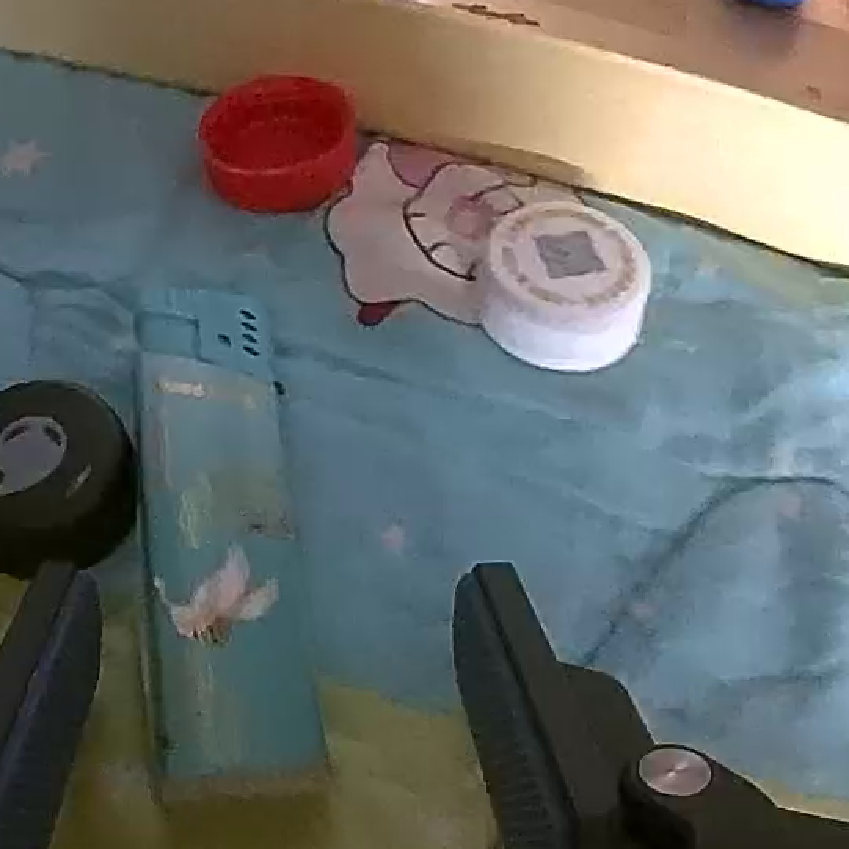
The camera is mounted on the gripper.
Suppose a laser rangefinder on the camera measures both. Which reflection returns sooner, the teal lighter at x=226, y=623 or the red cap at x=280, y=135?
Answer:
the teal lighter
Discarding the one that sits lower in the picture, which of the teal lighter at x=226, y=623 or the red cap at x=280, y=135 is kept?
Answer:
the red cap
